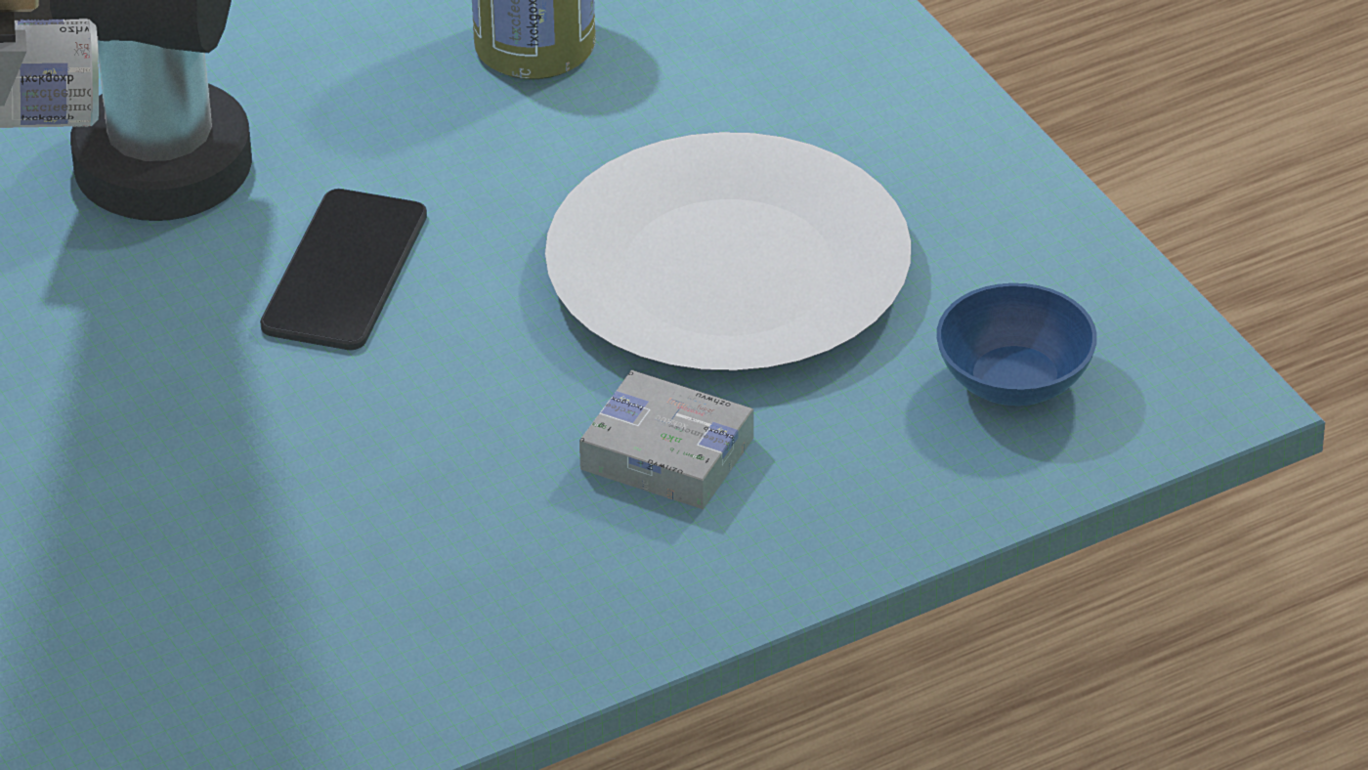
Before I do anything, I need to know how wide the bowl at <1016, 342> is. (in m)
0.10
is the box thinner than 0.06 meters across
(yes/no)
No
